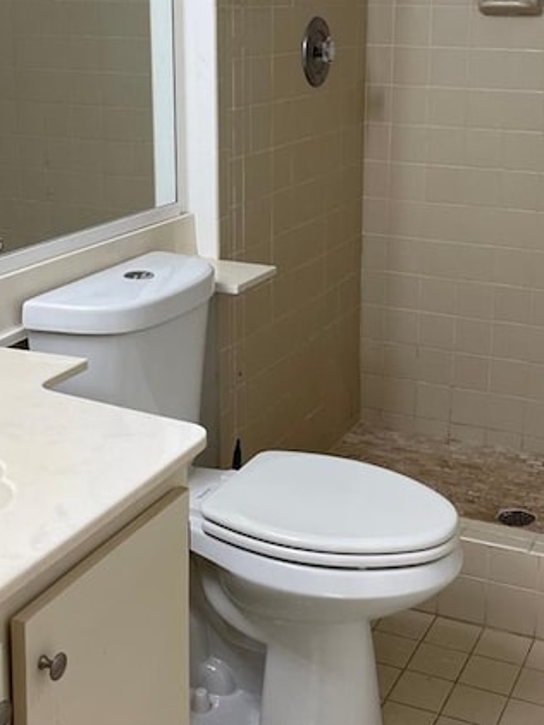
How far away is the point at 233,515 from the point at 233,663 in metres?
0.42

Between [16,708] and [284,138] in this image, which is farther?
[284,138]

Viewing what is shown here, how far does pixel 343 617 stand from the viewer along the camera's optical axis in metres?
1.82

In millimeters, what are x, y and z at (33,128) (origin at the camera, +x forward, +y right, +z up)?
(2094, -463, 455)

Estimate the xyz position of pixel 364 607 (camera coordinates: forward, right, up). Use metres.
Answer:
(1.78, 0.15, -0.39)

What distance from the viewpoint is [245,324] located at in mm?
2431

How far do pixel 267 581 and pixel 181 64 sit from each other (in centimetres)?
105

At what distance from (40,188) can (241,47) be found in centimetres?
55

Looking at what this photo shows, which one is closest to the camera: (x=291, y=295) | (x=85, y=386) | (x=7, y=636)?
(x=7, y=636)

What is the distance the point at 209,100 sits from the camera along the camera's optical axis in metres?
2.19

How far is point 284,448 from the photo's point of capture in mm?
2724

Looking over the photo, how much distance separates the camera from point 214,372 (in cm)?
235

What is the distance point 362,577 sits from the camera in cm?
175

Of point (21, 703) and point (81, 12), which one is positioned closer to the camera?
point (21, 703)

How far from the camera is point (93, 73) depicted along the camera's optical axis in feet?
7.08

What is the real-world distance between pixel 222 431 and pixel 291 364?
1.17 feet

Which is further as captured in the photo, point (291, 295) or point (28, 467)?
point (291, 295)

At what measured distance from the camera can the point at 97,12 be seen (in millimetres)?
2130

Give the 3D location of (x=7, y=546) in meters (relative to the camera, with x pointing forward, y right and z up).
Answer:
(1.11, -0.26, -0.18)

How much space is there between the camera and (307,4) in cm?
249

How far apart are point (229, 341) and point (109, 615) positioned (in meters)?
1.16

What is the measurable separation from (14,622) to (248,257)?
1.38 m

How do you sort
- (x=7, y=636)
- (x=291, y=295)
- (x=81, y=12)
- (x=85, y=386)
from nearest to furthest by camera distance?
(x=7, y=636), (x=85, y=386), (x=81, y=12), (x=291, y=295)
